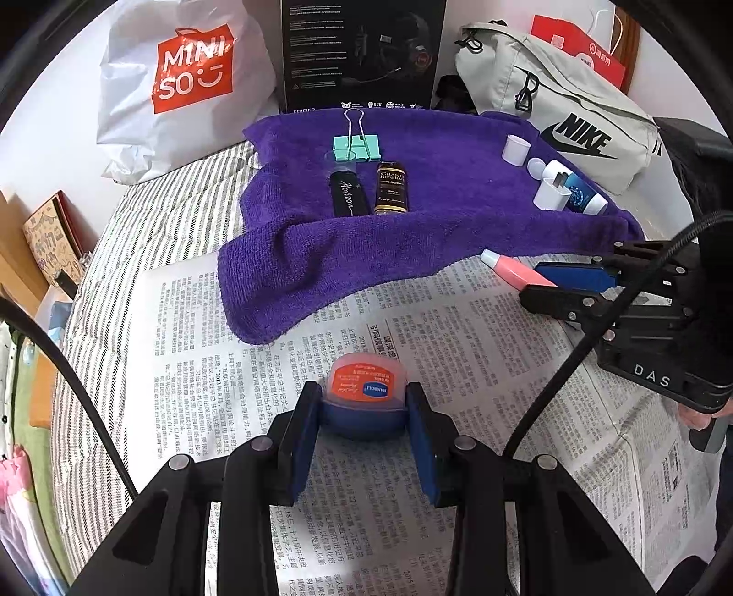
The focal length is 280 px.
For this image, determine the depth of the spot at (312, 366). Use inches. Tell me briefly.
From the lens, the spot at (312, 366) is about 5.2 in away.

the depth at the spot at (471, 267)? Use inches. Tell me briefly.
Relative to the camera, the spot at (471, 267) sits at a depth of 6.7 in.

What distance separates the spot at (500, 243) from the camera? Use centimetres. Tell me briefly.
The spot at (500, 243) has a depth from the camera of 16.2 cm.

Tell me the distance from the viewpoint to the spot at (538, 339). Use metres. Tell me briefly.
The distance from the camera to the spot at (538, 339) is 0.144 m.

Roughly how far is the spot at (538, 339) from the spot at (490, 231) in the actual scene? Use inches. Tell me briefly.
The spot at (490, 231) lies at a distance from the spot at (538, 339) of about 2.8 in.

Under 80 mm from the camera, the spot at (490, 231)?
Nope.

